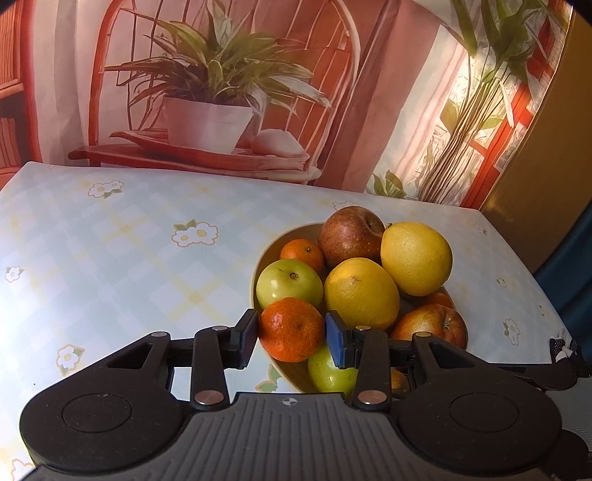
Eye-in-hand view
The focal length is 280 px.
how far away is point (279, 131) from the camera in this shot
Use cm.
around 41.5 cm
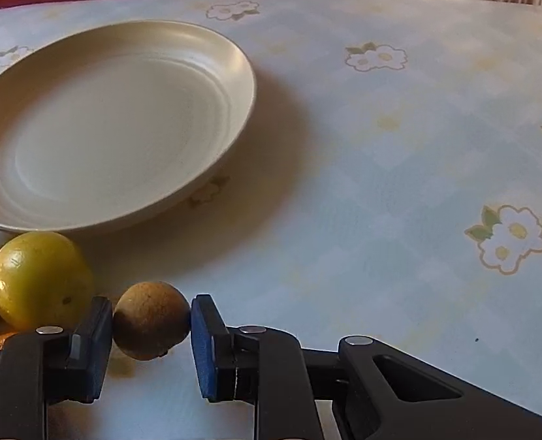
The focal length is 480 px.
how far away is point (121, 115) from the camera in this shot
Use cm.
around 29.3 cm
